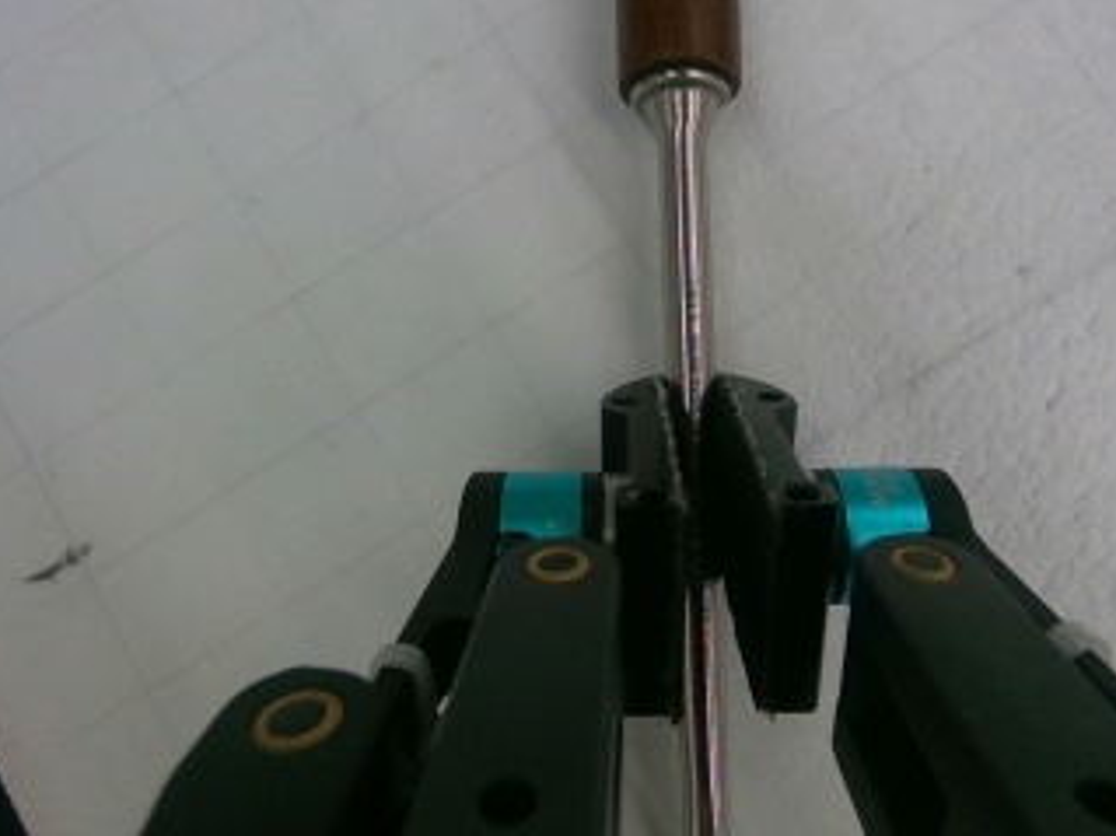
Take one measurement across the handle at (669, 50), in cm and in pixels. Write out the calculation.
True size ≈ 1.5 cm
Opposite edges: (617, 50), (739, 50)
Size in the image = 739 − 617 = 122 px
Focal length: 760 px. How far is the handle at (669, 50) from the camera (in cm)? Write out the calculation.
Distance = focal length × true size / size in the image = 760 × 1.5 / 122 = 9.3 cm
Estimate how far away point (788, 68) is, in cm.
11.5
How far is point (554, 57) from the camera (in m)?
0.117
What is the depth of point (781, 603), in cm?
7.2
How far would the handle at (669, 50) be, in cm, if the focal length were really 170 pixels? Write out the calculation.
Distance = focal length × true size / size in the image = 170 × 1.5 / 122 = 2.1 cm
